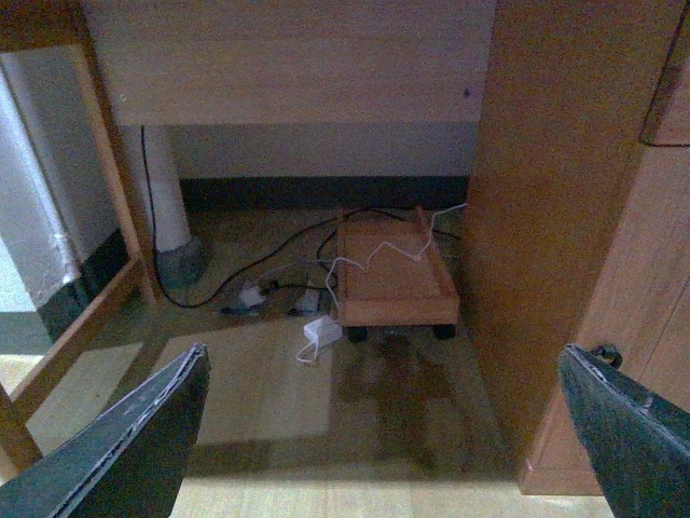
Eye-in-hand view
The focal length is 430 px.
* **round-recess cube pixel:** Not in this picture
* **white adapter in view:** Yes
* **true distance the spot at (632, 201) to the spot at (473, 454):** 48 centimetres
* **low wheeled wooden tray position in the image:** (394, 275)
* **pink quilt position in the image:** Pink quilt not found
